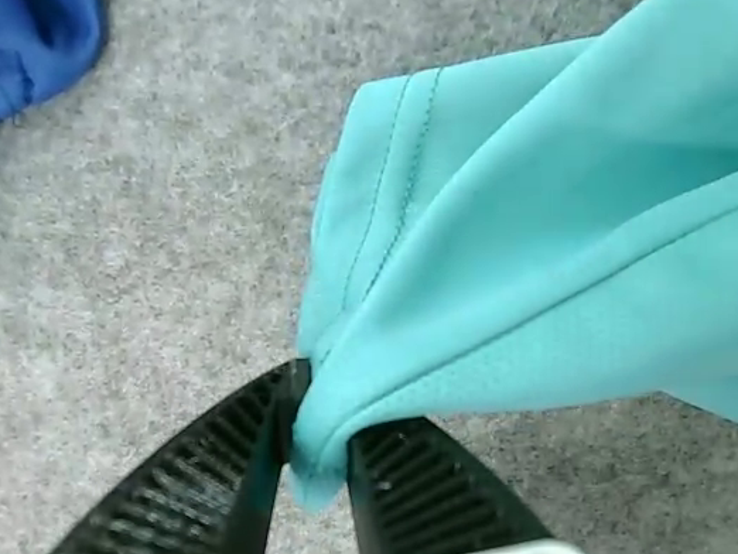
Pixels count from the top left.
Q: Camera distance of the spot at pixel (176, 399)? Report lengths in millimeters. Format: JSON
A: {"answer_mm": 178}
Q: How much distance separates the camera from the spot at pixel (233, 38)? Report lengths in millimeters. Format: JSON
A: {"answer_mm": 148}
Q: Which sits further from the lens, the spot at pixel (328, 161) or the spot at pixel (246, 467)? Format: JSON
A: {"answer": "spot at pixel (328, 161)"}
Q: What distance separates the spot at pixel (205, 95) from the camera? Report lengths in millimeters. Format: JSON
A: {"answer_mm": 152}
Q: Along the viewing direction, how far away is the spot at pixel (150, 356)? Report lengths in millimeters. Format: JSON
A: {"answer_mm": 174}
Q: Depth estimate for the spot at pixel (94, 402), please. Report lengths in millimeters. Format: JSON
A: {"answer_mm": 178}
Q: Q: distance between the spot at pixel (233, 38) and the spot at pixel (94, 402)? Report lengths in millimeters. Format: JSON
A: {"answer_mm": 106}
